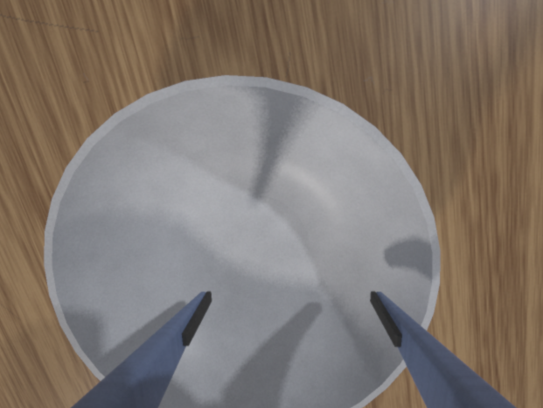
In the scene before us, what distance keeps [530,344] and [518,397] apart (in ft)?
0.13

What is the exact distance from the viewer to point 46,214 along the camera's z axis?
0.15 meters

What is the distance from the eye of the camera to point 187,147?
0.12m

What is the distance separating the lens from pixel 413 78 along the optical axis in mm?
125

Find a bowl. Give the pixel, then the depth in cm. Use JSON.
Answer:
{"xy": [249, 235], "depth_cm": 14.1}

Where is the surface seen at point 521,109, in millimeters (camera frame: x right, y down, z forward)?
(126, -48, 126)

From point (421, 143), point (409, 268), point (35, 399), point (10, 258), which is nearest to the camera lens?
point (409, 268)

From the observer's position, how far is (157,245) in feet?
0.45

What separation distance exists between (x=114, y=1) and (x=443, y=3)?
0.15 m

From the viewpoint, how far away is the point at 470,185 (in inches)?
5.28

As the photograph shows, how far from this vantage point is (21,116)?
0.453ft

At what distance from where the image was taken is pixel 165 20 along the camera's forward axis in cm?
12.6

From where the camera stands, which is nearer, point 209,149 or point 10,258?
point 209,149

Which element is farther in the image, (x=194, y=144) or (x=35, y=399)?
(x=35, y=399)

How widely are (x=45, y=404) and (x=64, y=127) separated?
0.18 metres

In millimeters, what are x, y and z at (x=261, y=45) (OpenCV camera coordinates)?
(-5, -76, 126)

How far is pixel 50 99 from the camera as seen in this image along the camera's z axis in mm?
136

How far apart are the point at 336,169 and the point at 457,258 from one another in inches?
3.68
